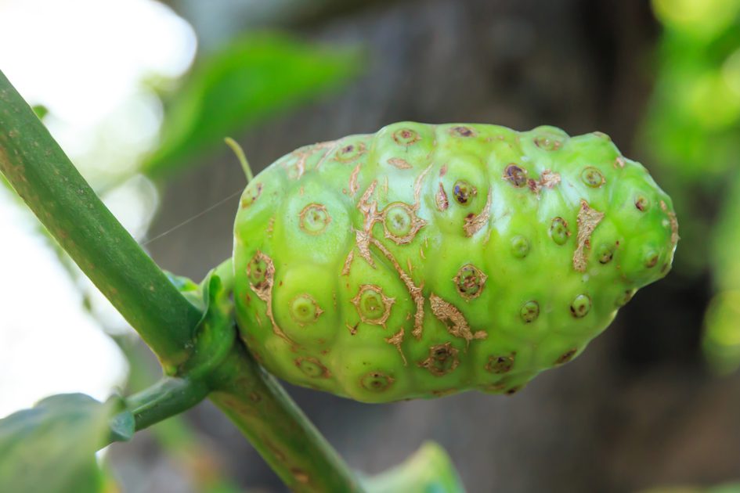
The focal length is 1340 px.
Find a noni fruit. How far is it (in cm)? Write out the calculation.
Location: (443, 257)
Opposite edges: (233, 287), (676, 224)
Apparent size = √((676 − 233)² + (287 − 224)²) = 447 px
Physical size ≈ 7.8 cm
Depth = focal length × physical size ÷ apparent size = 1340 × 7.8 ÷ 447 = 23.4 cm
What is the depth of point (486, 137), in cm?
24.0
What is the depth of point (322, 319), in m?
0.231
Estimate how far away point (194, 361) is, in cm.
23.0
